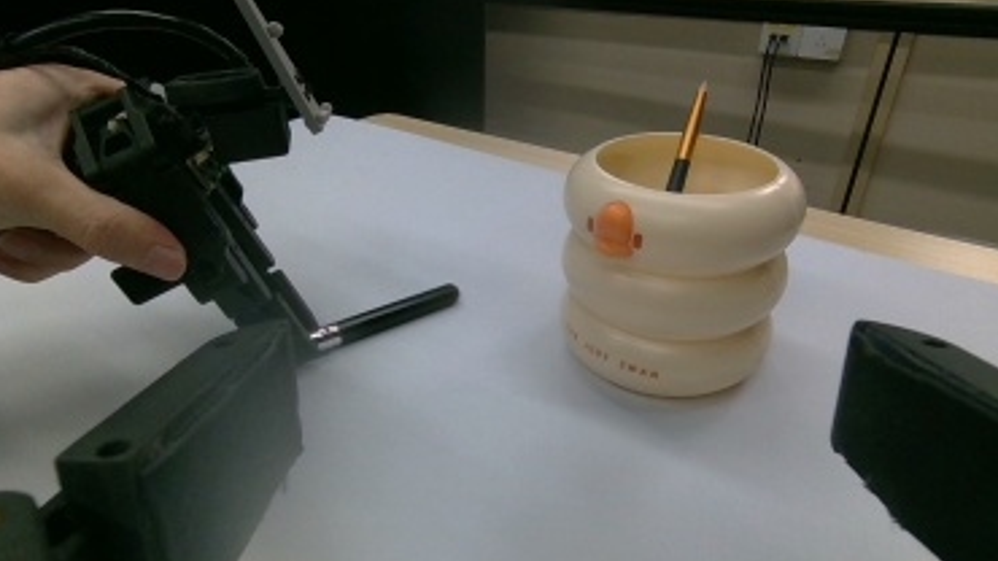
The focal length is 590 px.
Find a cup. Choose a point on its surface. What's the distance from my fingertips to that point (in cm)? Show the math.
Where the fingertips would meet: at (557, 337), depth ≈ 11.2 cm
Cup: at (672, 254), depth ≈ 22.4 cm
Forward = object depth − fingertip depth = 22.4 − 11.2 = 11.2 cm
Right of the fingertips ≈ 5.3 cm
Down from the fingertips ≈ -2.5 cm
Total distance = √(forward² + right² + down²) = √(11.2² + 5.3² + (-2.5)²) = 12.6 cm
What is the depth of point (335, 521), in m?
0.22
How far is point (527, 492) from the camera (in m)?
0.23
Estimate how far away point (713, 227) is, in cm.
21.8
